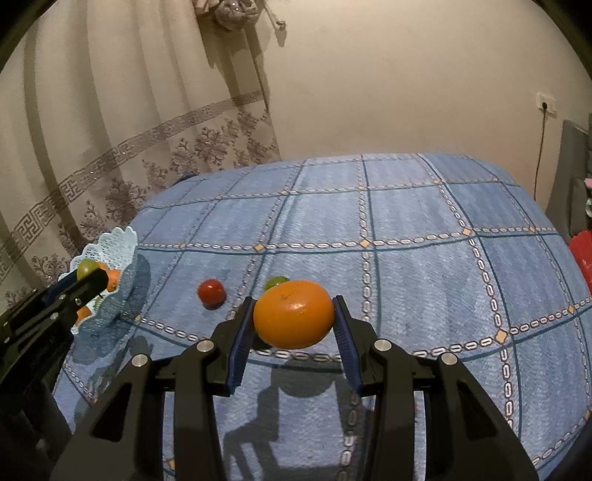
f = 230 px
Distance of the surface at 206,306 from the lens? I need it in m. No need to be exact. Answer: 0.22 meters, roughly.
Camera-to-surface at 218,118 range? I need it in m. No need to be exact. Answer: The surface at 218,118 sits about 0.66 meters away.
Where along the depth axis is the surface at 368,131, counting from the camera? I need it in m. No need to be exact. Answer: The surface at 368,131 sits about 0.91 meters away.
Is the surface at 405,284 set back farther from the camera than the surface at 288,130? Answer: No
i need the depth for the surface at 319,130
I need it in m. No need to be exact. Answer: It's roughly 0.98 meters from the lens.
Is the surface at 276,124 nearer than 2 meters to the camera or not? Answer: Yes
